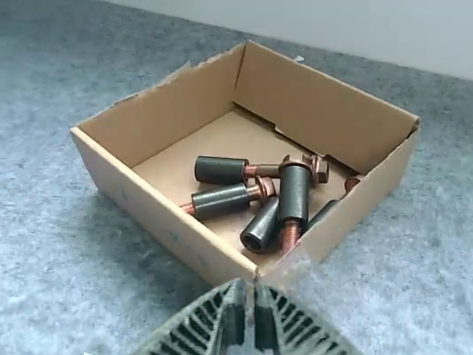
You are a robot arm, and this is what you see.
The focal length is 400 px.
Is the box located at (257,106) too wide to fit between gripper fingers opened all the way to 27 cm? True or false? -> False
Assuming the copper-coloured hex-headed bolt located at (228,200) stays put, should the box located at (257,106) be carried down or up in the picture to reach it? -> Down
